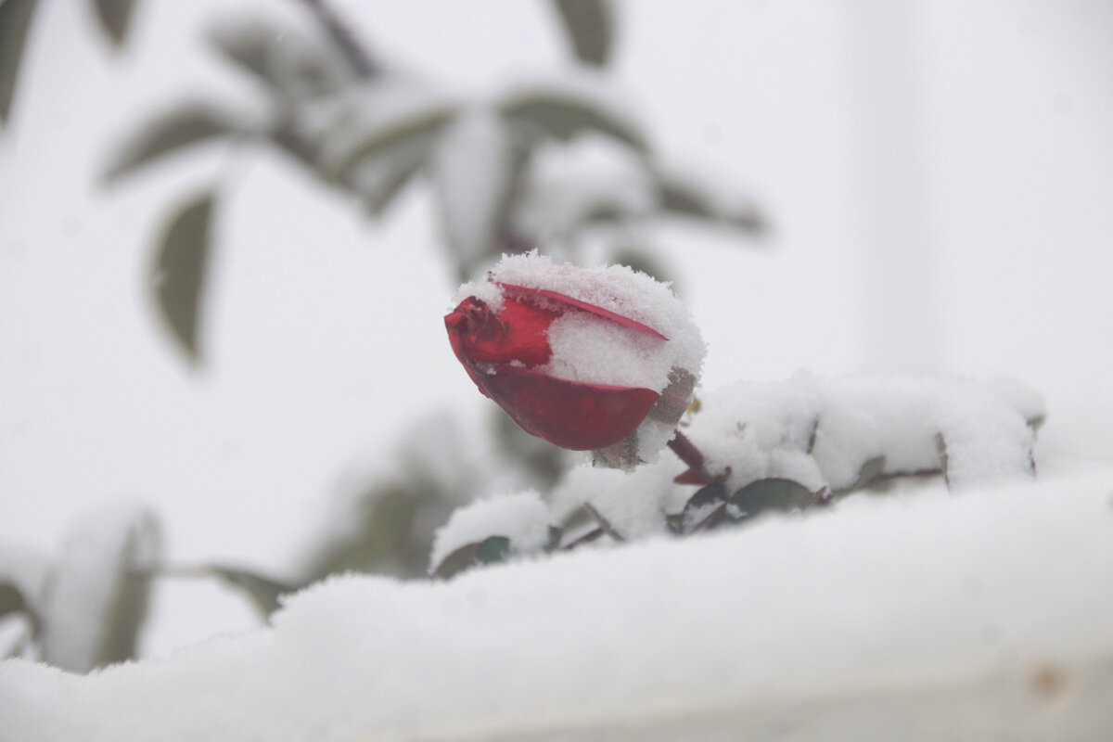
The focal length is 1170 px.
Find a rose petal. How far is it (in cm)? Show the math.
Location: (568, 406)
Edges: (477, 384), (641, 419)
Apparent size = sqrt((641 - 477)**2 + (419 - 384)**2) = 168 px
True size ~ 2.5 cm
Distance = focal length * true size / apparent size = 1170 * 2.5 / 168 = 17.4 cm
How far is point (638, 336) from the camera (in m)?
0.182
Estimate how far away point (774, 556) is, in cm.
13.9
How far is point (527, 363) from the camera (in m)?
0.170
